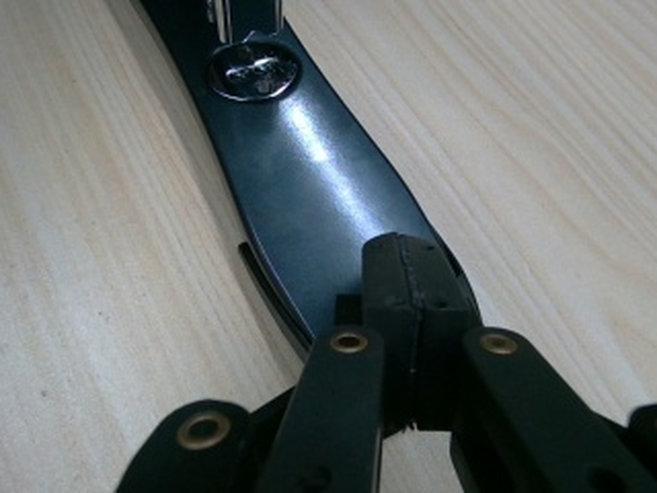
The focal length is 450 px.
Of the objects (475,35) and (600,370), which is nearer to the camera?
(600,370)

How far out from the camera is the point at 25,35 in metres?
0.149

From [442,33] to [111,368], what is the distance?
0.160 m

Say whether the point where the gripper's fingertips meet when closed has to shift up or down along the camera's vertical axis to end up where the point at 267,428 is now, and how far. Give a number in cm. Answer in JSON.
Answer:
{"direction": "down", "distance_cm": 1.8}

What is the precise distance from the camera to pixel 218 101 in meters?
0.132

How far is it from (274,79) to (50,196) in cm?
7.2

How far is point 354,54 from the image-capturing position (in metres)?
0.161

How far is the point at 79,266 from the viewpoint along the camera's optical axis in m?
0.123

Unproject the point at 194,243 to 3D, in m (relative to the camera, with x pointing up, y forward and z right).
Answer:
(0.001, 0.128, -0.038)

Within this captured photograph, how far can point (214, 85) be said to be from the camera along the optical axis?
13.3 cm

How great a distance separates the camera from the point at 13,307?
0.384ft

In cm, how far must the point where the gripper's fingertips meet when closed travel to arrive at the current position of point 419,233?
1.5

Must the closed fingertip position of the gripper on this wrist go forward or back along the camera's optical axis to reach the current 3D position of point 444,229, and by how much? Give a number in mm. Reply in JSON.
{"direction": "forward", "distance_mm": 27}

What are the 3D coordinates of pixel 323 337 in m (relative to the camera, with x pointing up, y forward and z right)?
(-0.015, 0.073, -0.001)

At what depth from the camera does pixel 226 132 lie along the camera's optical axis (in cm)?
12.9

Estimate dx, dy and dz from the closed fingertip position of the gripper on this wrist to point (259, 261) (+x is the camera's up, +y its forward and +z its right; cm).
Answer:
(0.5, 0.5, -3.4)

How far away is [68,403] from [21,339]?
0.020 m

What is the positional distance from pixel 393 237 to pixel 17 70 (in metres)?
0.130

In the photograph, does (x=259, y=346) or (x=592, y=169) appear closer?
(x=259, y=346)

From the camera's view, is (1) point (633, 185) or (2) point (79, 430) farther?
(1) point (633, 185)

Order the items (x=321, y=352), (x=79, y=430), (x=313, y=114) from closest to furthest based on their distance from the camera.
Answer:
(x=321, y=352) < (x=79, y=430) < (x=313, y=114)

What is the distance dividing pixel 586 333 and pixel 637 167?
7.1cm

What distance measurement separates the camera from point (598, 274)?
0.138 meters

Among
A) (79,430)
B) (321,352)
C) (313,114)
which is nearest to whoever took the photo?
(321,352)

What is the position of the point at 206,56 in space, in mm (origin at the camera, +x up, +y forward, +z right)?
(57, 136, -36)

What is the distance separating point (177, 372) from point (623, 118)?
0.179 metres

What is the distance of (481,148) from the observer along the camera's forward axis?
0.497 feet
